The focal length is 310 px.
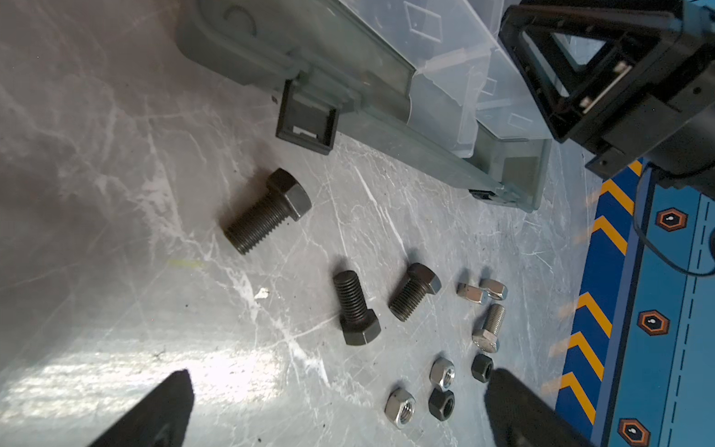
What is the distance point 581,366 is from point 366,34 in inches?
31.28

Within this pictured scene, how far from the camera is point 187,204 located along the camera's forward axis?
0.13 metres

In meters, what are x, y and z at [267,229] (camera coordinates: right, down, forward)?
(-0.043, 0.002, 0.143)

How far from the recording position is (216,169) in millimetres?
139

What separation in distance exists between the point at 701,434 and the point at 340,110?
0.82m

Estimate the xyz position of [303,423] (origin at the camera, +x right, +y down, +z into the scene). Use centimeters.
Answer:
(-3.5, 11.8, 19.7)

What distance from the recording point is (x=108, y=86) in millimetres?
108

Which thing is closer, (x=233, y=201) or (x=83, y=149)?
(x=83, y=149)

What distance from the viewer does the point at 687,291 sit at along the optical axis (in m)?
0.62

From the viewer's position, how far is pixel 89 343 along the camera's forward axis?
116 millimetres

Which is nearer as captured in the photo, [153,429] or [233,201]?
[153,429]

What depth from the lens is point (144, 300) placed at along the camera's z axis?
0.416ft

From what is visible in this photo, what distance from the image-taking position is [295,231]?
173mm

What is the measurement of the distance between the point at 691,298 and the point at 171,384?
33.77 inches

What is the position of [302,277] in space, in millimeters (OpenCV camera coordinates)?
(-33, 30, 181)

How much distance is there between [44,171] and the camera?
0.329 feet

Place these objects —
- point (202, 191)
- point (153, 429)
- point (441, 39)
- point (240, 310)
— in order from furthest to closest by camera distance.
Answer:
point (441, 39) → point (240, 310) → point (202, 191) → point (153, 429)

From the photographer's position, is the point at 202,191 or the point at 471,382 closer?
the point at 202,191

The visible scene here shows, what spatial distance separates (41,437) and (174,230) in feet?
0.27

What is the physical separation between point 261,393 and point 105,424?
2.79 inches

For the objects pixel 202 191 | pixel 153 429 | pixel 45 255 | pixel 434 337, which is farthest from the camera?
pixel 434 337

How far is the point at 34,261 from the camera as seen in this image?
4.02 inches

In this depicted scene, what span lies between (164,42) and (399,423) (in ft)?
0.91
